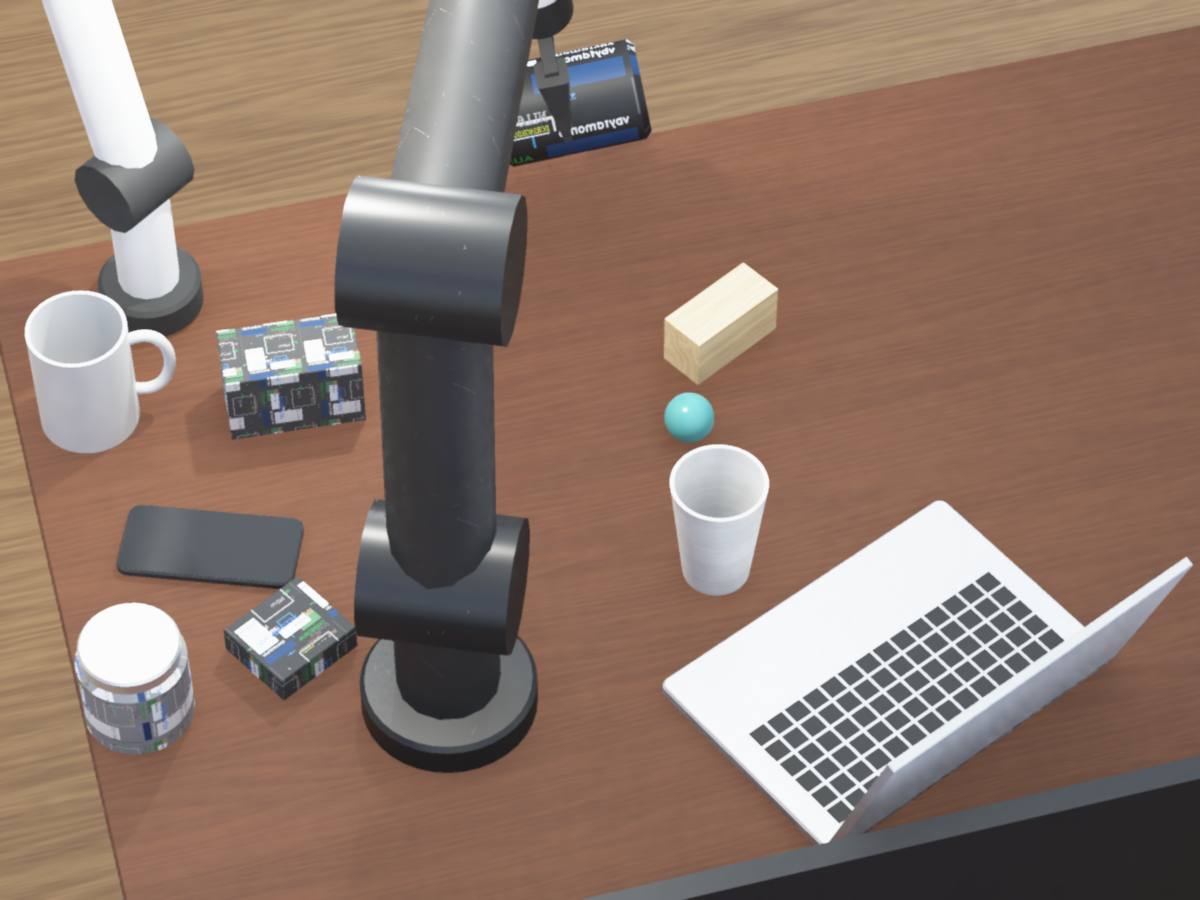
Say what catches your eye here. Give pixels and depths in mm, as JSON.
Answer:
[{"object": "block", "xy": [720, 323], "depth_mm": 3176}, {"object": "box", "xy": [290, 376], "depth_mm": 3110}]

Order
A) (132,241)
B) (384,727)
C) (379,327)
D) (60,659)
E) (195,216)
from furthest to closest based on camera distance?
(195,216), (60,659), (132,241), (384,727), (379,327)

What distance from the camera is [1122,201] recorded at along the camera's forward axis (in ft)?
10.96

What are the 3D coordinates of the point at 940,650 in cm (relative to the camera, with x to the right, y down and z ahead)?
(27.9, 16.4, 300.1)

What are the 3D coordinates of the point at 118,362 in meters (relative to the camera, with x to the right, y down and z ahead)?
(-0.406, -0.074, 3.089)

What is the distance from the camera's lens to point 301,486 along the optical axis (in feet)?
10.26

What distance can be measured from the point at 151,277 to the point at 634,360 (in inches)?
16.88

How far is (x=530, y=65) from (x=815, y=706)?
633mm

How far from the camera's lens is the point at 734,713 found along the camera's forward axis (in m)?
2.96

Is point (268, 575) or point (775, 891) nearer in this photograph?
point (775, 891)

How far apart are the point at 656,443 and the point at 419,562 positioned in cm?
42.9

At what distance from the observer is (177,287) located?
3226 mm

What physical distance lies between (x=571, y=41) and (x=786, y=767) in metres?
1.79

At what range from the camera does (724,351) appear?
125.92 inches

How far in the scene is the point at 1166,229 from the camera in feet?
10.88

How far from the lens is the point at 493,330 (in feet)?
8.41

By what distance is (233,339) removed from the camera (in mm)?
3135

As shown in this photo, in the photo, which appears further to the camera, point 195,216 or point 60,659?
point 195,216
